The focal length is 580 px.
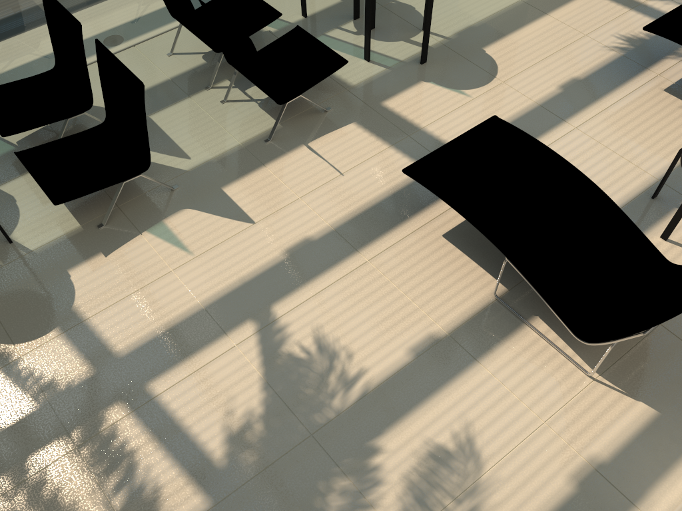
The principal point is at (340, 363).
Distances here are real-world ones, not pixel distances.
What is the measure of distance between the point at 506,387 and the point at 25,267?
3455 mm

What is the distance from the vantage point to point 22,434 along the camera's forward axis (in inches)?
138

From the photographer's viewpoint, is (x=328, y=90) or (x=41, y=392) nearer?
(x=41, y=392)

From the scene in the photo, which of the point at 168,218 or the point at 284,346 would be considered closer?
the point at 284,346

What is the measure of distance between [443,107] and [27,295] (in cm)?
366

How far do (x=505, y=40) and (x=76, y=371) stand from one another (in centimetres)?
486

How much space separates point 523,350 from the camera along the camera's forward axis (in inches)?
147

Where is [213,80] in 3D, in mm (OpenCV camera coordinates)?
(-1137, -2523, 5178)

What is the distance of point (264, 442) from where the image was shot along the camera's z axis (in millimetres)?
3450

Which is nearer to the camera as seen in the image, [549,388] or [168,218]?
[549,388]

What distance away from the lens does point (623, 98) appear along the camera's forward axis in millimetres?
5037

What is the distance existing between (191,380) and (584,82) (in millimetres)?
4320

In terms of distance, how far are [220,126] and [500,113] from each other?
2.40m

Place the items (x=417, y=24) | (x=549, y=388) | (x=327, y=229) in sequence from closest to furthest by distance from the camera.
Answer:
(x=549, y=388), (x=327, y=229), (x=417, y=24)

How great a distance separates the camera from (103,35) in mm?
5344

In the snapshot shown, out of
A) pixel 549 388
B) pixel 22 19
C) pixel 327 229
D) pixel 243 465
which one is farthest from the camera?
pixel 22 19

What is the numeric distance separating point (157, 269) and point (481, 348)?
232 cm

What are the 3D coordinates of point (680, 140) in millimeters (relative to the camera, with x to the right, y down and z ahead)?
(2774, -1823, 4748)

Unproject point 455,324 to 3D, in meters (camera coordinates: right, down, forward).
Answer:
(0.76, -0.26, 3.86)

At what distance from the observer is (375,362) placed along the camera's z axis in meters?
3.72

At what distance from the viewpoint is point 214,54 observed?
5.49 m

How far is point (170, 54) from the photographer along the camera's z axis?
5481 millimetres

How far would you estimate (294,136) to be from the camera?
4863mm
